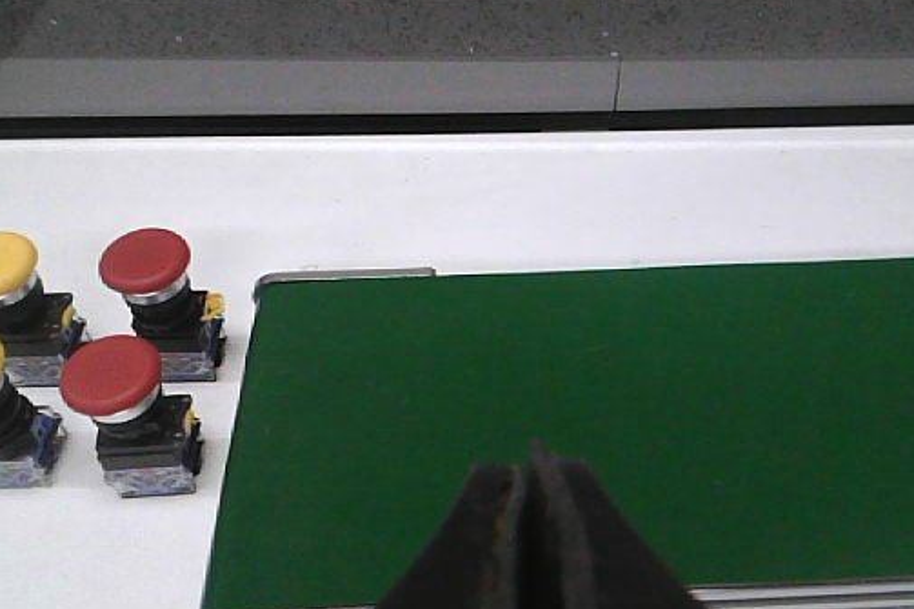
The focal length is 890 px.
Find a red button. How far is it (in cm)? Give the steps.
Pixel: (144, 260)
Endpoints: (100, 261), (188, 261)
Size in pixels = 188 - 100 = 88 px
True size: about 3.7 cm
Distance = focal length * true size / size in pixels = 890 * 3.7 / 88 = 37.4 cm
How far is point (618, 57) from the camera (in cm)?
53.3
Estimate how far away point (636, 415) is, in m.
0.349
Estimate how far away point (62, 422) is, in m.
0.423
